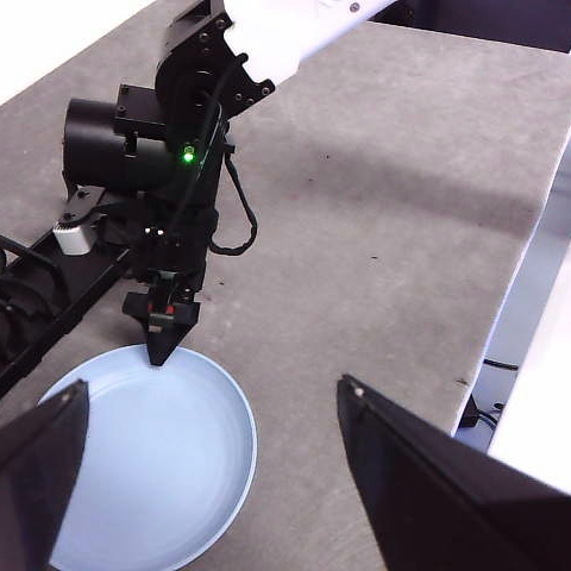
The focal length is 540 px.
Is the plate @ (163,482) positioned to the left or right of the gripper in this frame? left
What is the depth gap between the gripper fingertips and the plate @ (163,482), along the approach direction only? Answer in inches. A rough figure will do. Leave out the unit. 9
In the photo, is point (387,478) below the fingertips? yes
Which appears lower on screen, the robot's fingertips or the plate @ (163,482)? the plate @ (163,482)
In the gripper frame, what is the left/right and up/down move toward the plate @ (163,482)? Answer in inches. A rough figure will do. 2 to the left, then 9 down
